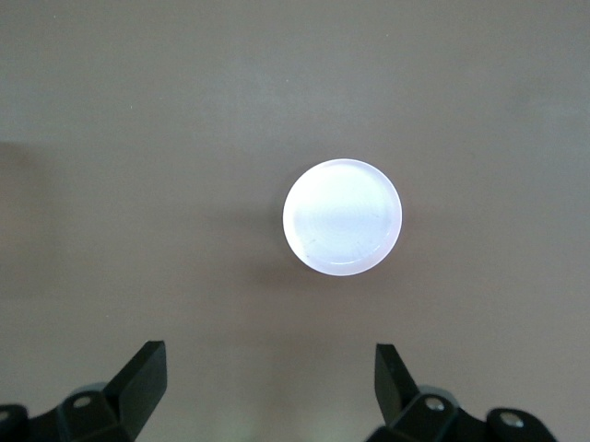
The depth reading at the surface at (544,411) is 0.633 m.
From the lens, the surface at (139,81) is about 0.537 m away.
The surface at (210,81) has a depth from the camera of 0.537 m.
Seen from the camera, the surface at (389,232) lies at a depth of 0.565 m.
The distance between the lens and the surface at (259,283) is 0.593 m.
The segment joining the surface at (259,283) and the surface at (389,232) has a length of 0.227 m.
